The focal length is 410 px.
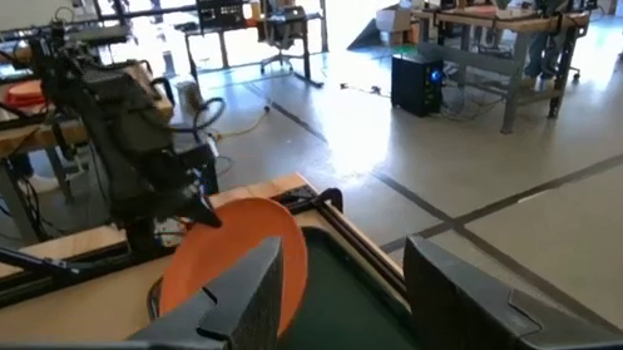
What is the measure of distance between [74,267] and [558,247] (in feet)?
6.870

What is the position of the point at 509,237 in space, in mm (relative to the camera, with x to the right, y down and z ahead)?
(1018, 322, 2057)

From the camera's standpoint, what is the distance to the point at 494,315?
2.50 inches

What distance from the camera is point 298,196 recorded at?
2.855 ft

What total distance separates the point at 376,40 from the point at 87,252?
4.144m

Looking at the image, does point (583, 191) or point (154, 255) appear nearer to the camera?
point (154, 255)

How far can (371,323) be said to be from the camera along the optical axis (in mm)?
590

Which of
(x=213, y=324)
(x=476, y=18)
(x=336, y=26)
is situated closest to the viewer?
(x=213, y=324)

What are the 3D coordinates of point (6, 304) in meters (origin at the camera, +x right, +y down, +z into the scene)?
(-0.507, 0.215, 0.667)

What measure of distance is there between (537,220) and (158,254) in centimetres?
206.5

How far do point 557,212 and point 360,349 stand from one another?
82.55 inches

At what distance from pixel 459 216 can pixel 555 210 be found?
54.7 cm

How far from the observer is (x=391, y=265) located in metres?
0.660

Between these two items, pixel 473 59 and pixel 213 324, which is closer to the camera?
pixel 213 324

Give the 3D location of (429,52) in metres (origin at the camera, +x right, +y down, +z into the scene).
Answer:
(0.940, -0.976, 3.265)

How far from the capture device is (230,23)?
9.842 ft

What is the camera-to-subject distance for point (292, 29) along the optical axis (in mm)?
3379

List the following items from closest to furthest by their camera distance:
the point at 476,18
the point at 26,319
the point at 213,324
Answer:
1. the point at 213,324
2. the point at 26,319
3. the point at 476,18

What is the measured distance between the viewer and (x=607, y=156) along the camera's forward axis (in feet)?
8.861

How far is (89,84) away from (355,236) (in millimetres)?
478

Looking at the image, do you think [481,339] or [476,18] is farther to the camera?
[476,18]

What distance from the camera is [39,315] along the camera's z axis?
2.146 feet

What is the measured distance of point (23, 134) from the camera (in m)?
1.199
